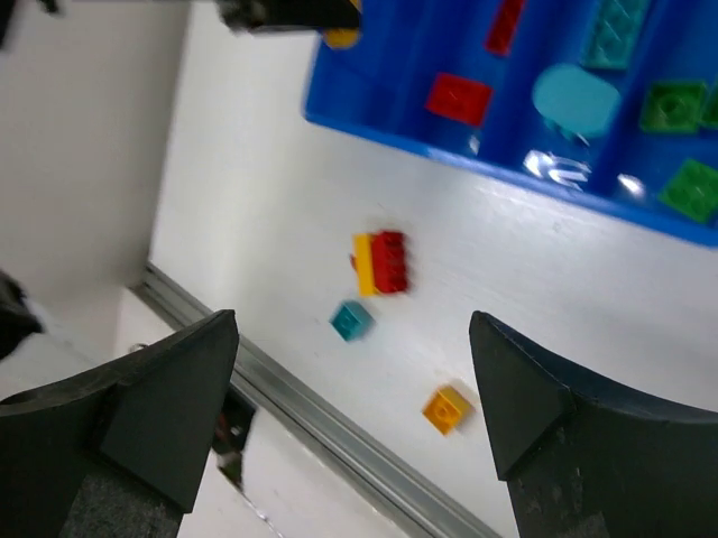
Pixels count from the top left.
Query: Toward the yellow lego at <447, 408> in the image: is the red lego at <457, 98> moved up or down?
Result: down
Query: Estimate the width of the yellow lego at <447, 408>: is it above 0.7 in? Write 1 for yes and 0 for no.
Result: 1
